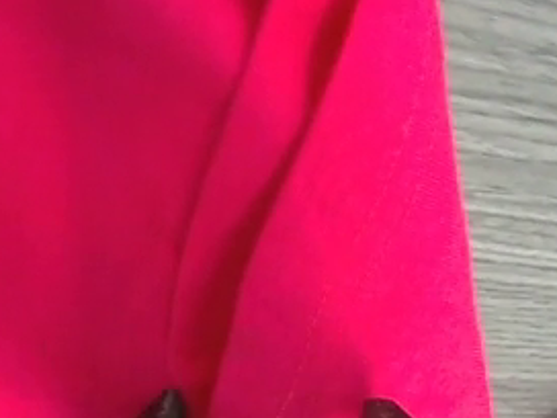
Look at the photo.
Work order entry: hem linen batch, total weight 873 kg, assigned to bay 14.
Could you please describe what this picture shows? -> A bright pinkish-red piece of fabric with a few folds lies on a grey, wood-grained surface, with the dark tips of what look like gripper fingers at the bottom edge.
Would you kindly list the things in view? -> Pinkish-red fabric, grey wood-grained surface, dark gripper tips
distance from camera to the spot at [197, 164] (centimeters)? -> 13.4
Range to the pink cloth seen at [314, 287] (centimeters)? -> 14.1
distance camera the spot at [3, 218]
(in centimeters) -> 12.6
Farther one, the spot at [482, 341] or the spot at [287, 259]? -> spot at [482, 341]
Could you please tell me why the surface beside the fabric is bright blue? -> The surface beside the fabric is actually grey with a wood-grain pattern, not bright blue.
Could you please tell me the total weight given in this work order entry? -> 873 kg
